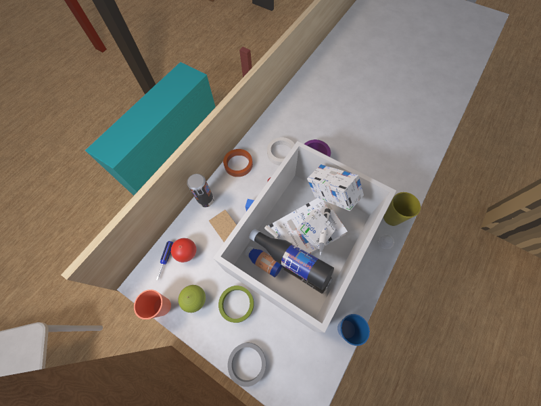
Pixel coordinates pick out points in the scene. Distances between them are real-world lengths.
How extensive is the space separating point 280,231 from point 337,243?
0.645 feet

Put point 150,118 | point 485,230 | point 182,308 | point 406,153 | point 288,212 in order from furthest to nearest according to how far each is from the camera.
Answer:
1. point 485,230
2. point 150,118
3. point 406,153
4. point 288,212
5. point 182,308

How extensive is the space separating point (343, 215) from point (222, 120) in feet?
1.591

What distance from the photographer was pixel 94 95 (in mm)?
2376

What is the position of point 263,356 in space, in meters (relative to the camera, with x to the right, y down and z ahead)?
(-0.018, 0.389, 0.703)

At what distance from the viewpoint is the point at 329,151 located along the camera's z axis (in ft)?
3.032

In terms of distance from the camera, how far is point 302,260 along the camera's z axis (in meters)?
0.663

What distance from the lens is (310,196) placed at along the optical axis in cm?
90.7

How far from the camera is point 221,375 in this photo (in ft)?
4.991

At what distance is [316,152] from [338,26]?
0.835 m

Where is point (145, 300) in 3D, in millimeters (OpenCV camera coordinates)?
(-331, 258, 730)

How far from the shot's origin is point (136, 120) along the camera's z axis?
149.8 centimetres

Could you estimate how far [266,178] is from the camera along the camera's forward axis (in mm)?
939

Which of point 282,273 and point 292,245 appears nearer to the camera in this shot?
point 292,245

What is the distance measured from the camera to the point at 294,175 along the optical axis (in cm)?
93.3

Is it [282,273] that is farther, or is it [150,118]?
[150,118]

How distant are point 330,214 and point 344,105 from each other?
0.522m
